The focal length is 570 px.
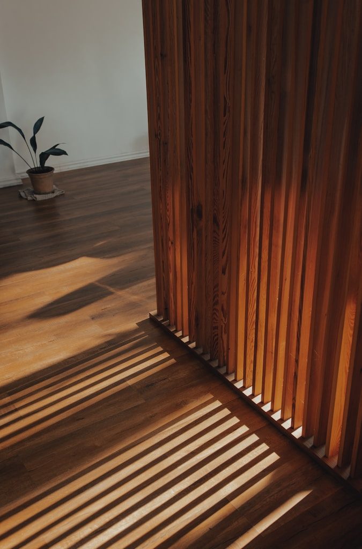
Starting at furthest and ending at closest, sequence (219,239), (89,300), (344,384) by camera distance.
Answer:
1. (89,300)
2. (219,239)
3. (344,384)

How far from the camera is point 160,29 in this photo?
2.20 m

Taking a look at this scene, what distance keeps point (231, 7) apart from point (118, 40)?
176 inches

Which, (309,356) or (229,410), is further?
(229,410)

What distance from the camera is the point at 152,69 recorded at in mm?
2322

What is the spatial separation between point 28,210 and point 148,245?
1.42 metres

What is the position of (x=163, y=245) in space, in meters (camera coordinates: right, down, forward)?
(-0.08, -0.14, 2.64)

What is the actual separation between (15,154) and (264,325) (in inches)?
167

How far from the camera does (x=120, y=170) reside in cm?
589

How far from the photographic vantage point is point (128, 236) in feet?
13.3

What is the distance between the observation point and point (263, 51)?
5.67 feet

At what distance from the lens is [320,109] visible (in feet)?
5.13

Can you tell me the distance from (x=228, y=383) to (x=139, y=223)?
2.20 metres

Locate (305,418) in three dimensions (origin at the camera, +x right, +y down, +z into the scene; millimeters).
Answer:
(436, 505, 1980)

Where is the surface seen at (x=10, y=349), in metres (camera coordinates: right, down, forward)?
(-0.82, 0.36, 2.71)

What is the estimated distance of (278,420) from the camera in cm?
210

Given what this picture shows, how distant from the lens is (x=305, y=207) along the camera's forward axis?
1.73 metres

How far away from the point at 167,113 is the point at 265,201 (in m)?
0.68

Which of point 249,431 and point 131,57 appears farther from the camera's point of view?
point 131,57

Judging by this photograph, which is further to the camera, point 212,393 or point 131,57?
point 131,57

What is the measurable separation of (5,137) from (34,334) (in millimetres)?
3173

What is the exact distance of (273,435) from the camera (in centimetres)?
209

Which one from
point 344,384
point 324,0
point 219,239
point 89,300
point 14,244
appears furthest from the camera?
point 14,244
